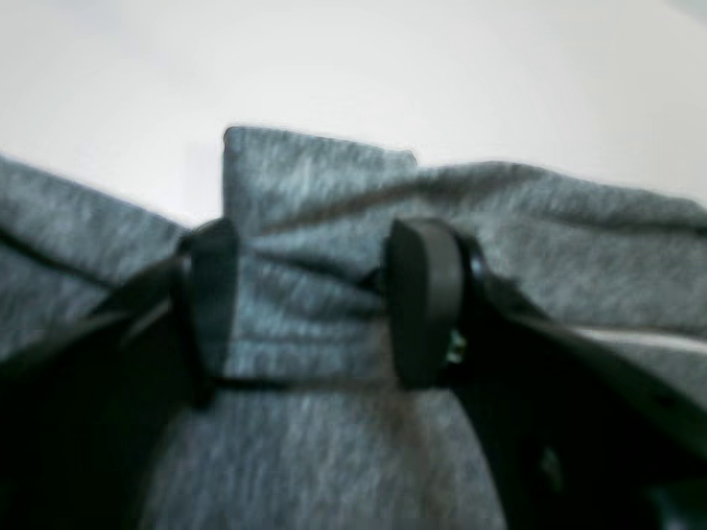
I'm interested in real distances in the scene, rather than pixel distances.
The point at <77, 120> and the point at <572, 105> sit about 225 millimeters from each other.
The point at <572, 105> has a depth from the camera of 214 millimeters.
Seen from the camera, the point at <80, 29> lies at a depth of 145 millimeters.
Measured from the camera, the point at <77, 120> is 132 millimeters away.
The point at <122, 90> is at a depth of 141 millimeters.
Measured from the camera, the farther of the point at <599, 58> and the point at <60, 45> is the point at <599, 58>.
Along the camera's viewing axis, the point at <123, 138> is 134 millimeters out.
